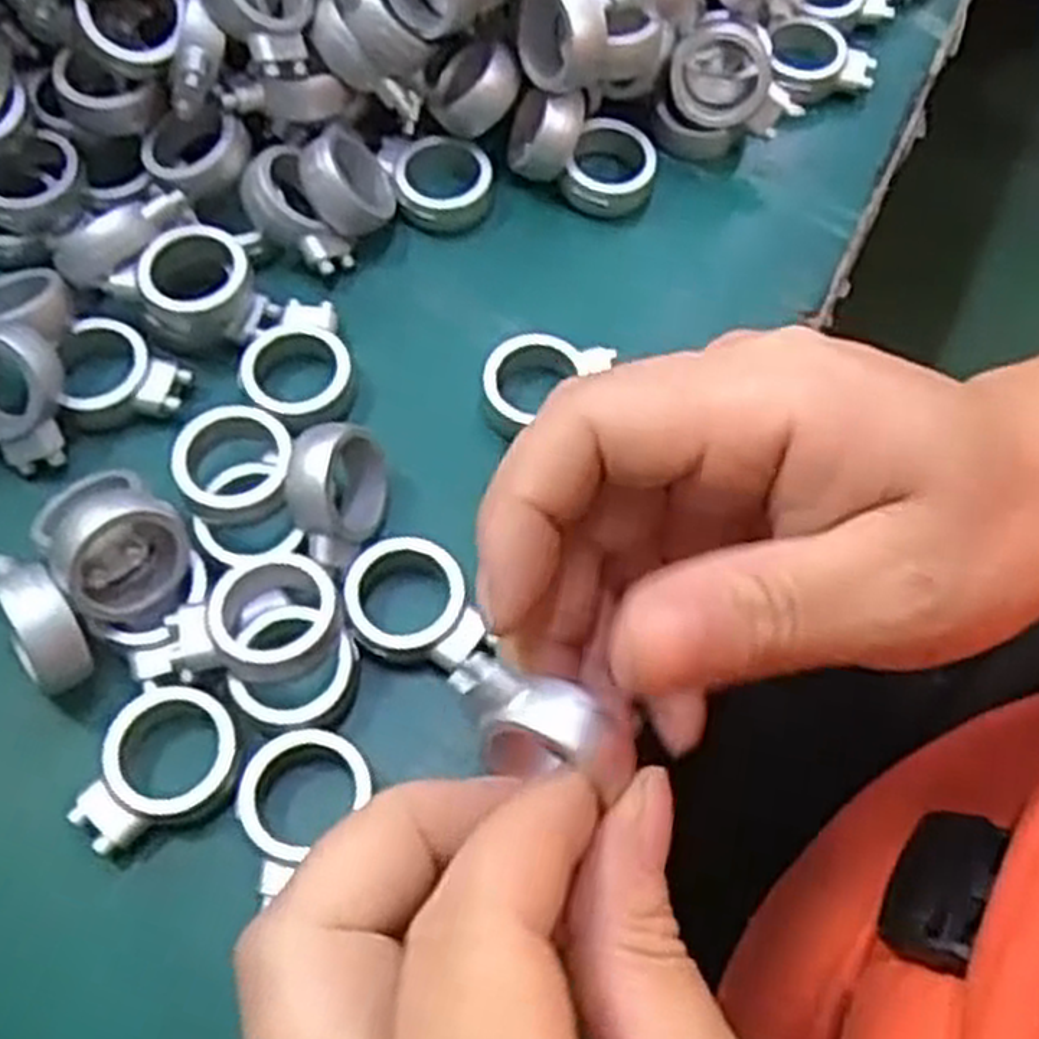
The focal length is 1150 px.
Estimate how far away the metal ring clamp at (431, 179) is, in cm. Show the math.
Opposite edges: (390, 177), (494, 177)
Physical size ≈ 2.8 cm
Size in the image = 494 - 390 = 104 px
Distance = focal length × physical size / size in the image = 1150 × 2.8 / 104 = 31.0 cm
